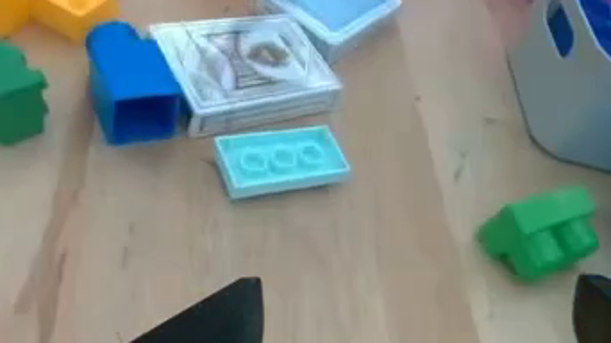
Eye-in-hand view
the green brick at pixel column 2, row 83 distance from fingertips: 212 mm
